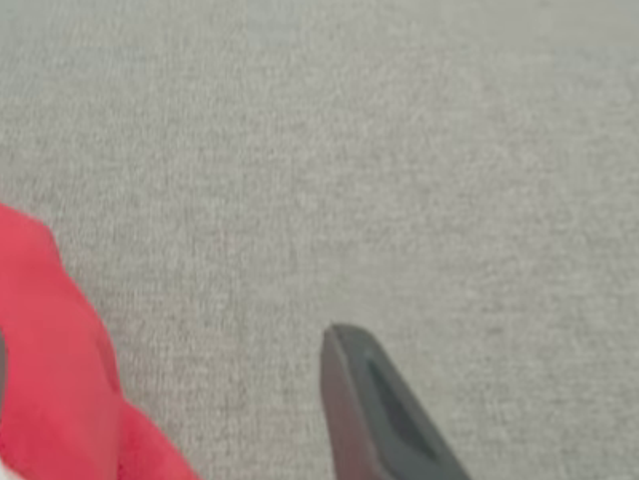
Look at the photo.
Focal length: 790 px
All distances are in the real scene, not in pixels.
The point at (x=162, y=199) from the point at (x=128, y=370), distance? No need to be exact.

60mm

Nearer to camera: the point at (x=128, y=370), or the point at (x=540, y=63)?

the point at (x=128, y=370)

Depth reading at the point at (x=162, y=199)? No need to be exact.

216mm

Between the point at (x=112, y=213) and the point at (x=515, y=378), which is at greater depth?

the point at (x=112, y=213)

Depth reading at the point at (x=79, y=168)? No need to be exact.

225mm

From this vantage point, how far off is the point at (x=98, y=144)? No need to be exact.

235mm

